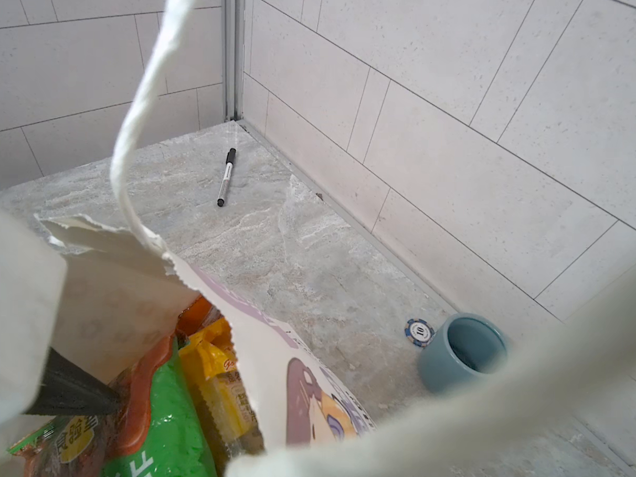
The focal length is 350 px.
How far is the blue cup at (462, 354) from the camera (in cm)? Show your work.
Physical span ≈ 10.1 cm
Edge pixels: (431, 392), (490, 322)
Span in the image = √((490 − 431)² + (392 − 322)²) = 92 px
Distance from the camera = focal length × physical span ÷ span in the image = 350 × 10.1 ÷ 92 = 38.4 cm
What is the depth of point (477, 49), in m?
0.38
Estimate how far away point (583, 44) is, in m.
0.32
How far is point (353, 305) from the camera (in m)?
0.49
